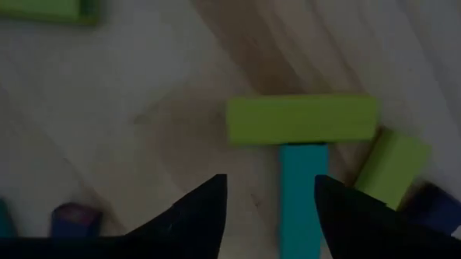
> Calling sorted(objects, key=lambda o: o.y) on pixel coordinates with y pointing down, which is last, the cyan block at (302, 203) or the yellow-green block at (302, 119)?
The cyan block.
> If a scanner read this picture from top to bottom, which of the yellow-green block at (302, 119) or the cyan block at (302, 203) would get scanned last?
The cyan block.
